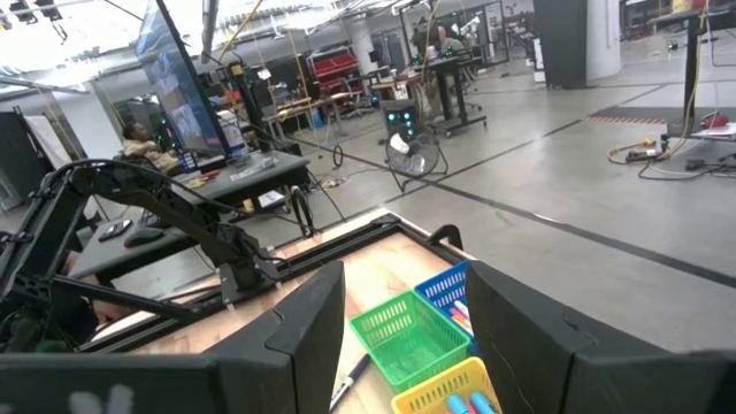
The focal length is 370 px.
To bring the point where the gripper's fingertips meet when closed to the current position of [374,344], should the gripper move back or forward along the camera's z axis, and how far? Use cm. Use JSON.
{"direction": "forward", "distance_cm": 44.8}

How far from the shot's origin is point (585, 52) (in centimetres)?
470.9

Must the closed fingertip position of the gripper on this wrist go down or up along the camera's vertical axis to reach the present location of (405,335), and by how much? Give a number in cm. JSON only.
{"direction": "down", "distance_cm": 17.5}

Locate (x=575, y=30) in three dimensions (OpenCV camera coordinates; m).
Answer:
(2.597, -2.235, 4.637)

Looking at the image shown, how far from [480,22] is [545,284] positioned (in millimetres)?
4226

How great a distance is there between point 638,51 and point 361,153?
407.5 cm

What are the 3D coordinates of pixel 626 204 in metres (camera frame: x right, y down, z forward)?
(1.649, -0.025, 2.367)

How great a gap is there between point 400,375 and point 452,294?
0.160 meters

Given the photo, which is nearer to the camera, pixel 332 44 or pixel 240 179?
pixel 240 179

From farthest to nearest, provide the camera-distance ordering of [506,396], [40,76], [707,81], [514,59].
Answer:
[514,59] > [40,76] > [707,81] > [506,396]

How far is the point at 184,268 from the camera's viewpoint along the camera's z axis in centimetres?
289.5

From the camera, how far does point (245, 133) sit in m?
1.525

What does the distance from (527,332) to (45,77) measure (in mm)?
5438

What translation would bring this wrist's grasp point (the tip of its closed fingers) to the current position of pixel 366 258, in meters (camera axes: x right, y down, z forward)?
(-0.017, 0.093, 0.721)

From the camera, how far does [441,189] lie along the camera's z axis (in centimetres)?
338.2

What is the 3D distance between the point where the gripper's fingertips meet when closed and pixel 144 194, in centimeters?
57.8

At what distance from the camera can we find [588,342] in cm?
6.0

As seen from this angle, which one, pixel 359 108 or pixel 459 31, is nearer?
pixel 459 31

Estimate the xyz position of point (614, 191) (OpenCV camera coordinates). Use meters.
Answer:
(1.689, -0.114, 2.540)

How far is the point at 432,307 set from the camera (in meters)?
0.520

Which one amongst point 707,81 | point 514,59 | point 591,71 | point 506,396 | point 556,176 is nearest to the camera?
point 506,396

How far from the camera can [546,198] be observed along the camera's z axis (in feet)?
8.884

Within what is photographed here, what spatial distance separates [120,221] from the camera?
1.368 m

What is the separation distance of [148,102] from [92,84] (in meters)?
0.631

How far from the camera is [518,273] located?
2.022m

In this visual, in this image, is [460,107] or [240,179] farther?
[460,107]

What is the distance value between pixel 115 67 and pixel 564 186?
4.747m
